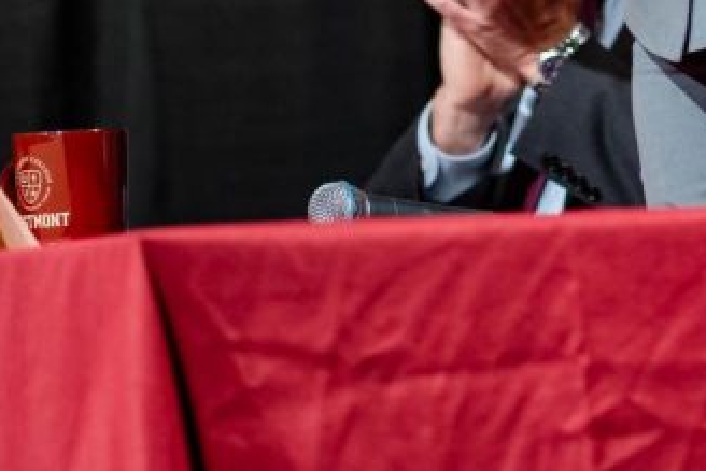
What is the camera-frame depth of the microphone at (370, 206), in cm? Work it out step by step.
Edge pixels: (309, 221), (463, 212)
Real size across the line of sight ~ 11.8 cm
Size in pixels = sqrt((463 - 309)**2 + (221 - 212)**2) = 154 px
Focal length ~ 9480 px
Depth = focal length * real size / size in pixels = 9480 * 11.8 / 154 = 726.4 cm
